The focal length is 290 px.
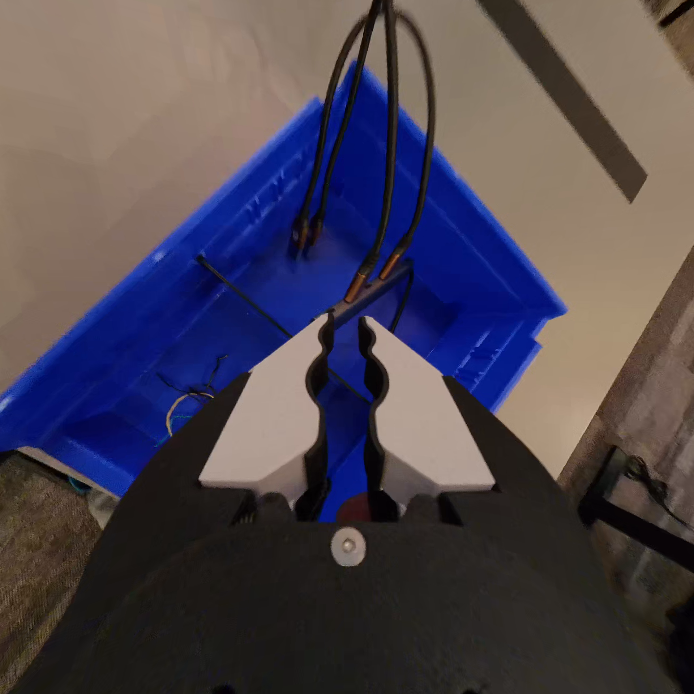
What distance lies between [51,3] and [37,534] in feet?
3.787

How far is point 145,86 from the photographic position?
0.226 m

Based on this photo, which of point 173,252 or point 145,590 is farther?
point 173,252

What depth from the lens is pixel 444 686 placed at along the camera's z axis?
3.7 cm

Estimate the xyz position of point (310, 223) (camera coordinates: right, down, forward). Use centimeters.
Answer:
(-3.1, -10.4, 24.5)

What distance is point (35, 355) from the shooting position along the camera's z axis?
215mm

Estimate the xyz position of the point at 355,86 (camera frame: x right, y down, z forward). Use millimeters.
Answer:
(5, -149, 166)

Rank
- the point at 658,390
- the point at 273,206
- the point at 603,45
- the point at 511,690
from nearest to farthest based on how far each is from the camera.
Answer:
the point at 511,690 < the point at 273,206 < the point at 603,45 < the point at 658,390

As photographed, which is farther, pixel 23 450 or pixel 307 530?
pixel 23 450

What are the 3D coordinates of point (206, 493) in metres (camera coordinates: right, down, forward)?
(-0.030, 0.031, 0.061)

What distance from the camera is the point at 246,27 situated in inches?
9.56

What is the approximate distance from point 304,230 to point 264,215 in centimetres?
3.0

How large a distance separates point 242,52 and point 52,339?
0.902ft

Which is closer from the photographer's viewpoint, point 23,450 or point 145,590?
point 145,590

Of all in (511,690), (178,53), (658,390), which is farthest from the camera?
(658,390)

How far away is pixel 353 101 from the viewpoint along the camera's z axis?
0.170 m

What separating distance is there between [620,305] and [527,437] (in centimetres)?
20.4

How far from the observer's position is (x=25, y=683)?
0.128 feet

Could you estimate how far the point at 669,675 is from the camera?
1.417 meters

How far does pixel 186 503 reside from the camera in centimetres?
5.9

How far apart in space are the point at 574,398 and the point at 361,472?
282mm

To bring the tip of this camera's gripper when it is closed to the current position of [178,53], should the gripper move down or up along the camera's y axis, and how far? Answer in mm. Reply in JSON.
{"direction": "up", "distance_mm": 218}

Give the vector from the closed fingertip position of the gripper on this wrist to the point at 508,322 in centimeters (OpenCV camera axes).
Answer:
(13.2, -0.5, 8.7)

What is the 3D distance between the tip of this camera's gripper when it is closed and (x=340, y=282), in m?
0.125

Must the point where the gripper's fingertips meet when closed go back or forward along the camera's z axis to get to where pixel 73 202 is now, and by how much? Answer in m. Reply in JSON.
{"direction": "forward", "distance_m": 0.065}

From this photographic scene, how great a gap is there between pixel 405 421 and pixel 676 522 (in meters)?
2.331

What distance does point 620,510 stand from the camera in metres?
1.162
